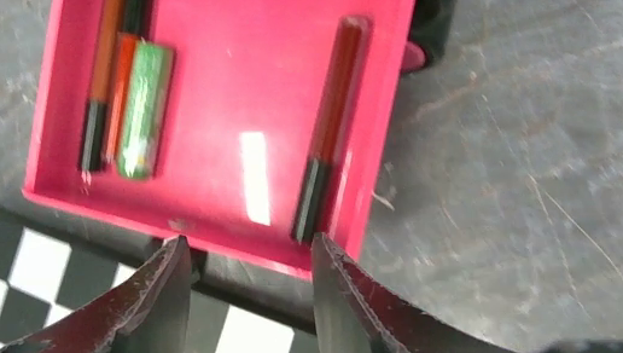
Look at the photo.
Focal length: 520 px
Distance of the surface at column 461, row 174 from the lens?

300 mm

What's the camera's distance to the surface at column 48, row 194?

248 mm

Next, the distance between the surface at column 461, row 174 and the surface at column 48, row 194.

220 mm

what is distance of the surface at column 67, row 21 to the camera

252 mm

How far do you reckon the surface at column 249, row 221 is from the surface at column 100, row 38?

124 mm

